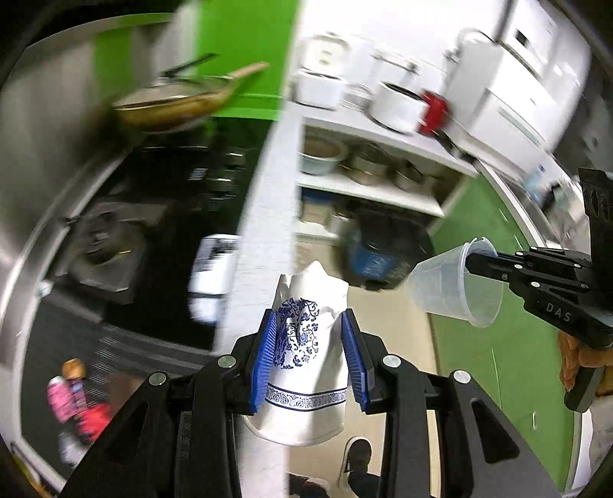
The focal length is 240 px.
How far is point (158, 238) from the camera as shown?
0.337 metres

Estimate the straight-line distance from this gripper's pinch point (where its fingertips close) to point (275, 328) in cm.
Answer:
2.7

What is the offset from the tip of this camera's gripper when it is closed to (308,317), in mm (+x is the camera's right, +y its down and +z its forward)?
(0, -8, -24)

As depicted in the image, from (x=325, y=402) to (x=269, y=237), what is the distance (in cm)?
31.9

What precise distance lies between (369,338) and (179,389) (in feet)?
0.258

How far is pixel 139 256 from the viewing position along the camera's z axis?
30.7 cm

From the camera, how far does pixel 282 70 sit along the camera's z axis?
638 mm

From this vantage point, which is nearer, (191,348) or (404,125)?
(191,348)

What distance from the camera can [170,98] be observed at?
341mm

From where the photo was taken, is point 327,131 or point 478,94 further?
point 327,131

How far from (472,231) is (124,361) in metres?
1.314

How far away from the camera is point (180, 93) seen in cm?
48.6

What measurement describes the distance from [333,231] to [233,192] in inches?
39.05

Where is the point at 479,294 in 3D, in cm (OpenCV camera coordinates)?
(14.4, 3.0, 15.9)

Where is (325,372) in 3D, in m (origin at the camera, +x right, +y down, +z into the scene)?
(0.008, 0.057, 0.109)

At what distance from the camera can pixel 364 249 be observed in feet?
3.476

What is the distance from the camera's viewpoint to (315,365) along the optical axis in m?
0.106

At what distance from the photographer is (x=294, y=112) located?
78.2 centimetres

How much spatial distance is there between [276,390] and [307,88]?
102.9cm

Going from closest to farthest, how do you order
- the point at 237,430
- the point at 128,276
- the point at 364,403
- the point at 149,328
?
the point at 364,403, the point at 237,430, the point at 149,328, the point at 128,276

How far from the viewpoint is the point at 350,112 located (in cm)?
92.4

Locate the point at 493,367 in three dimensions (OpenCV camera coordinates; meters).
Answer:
(0.779, 0.457, 0.684)

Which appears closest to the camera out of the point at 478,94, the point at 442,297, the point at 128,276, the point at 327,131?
the point at 442,297

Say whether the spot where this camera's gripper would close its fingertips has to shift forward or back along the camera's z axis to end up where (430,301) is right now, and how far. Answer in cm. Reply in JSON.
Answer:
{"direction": "forward", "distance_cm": 3.0}

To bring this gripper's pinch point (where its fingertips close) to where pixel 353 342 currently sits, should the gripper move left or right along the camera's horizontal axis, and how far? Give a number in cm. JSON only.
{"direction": "right", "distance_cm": 1.9}

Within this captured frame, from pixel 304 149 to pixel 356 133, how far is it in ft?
1.195
